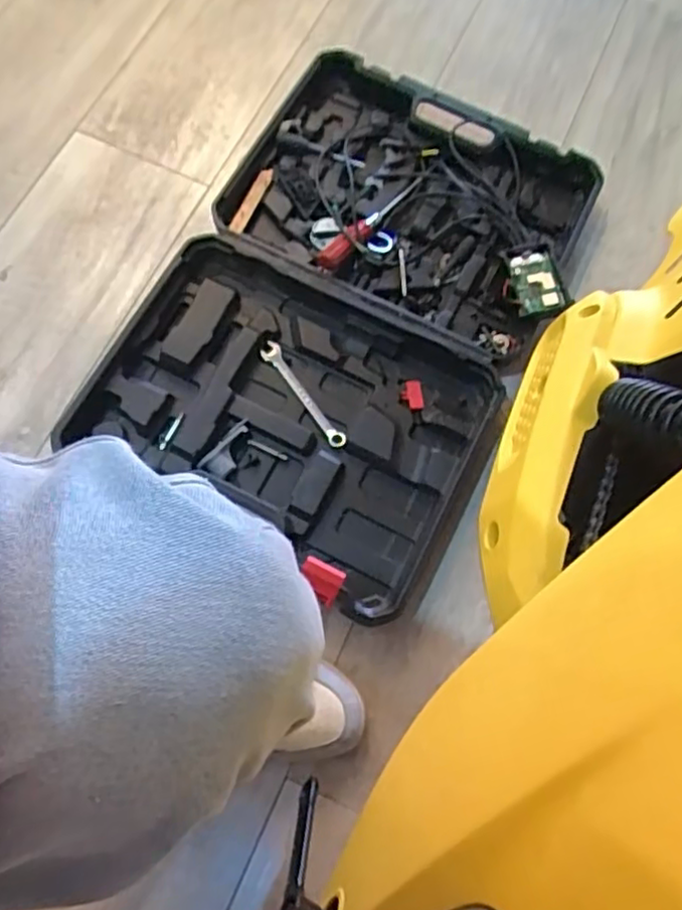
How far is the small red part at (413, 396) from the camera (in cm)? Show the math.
Opposite edges: (412, 380), (412, 412)
Physical span parallel to the image plane ≈ 3.8 cm
Span in pixels = 412 − 380 = 32 px
Focal length ≈ 690 px
Distance from the camera = focal length × physical span ÷ span in pixels = 690 × 3.8 ÷ 32 = 81.9 cm
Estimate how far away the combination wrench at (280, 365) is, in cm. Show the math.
Opposite edges: (264, 343), (341, 448)
Physical span parallel to the image plane ≈ 15.3 cm
Span in pixels = √((341 − 264)² + (448 − 343)²) = 130 px
Distance from the camera = focal length × physical span ÷ span in pixels = 690 × 15.3 ÷ 130 = 81.2 cm
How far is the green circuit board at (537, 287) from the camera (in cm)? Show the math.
Opposite edges: (525, 251), (547, 315)
Physical span parallel to the image plane ≈ 8.0 cm
Span in pixels = √((547 − 525)² + (315 − 251)²) = 68 px
Distance from the camera = focal length × physical span ÷ span in pixels = 690 × 8.0 ÷ 68 = 81.2 cm
